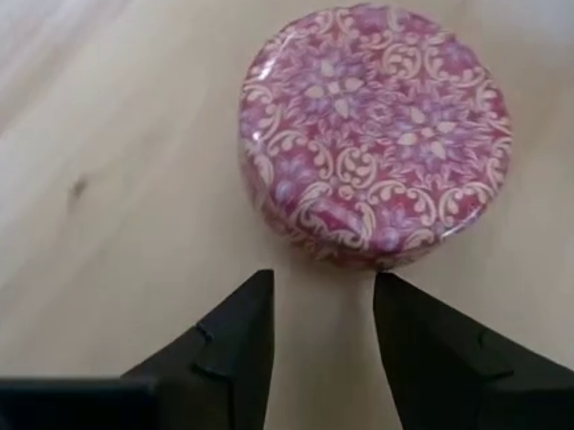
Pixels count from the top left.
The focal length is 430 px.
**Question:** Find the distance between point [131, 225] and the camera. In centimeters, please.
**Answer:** ~12.4 cm.

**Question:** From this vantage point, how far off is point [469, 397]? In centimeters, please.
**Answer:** ~6.2 cm.

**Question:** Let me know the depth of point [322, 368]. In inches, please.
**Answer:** ~4.6 in.

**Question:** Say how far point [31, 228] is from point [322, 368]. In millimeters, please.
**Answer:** ~90 mm.

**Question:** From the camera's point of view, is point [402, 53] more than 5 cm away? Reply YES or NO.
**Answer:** YES.

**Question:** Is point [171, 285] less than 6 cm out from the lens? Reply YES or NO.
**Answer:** NO.

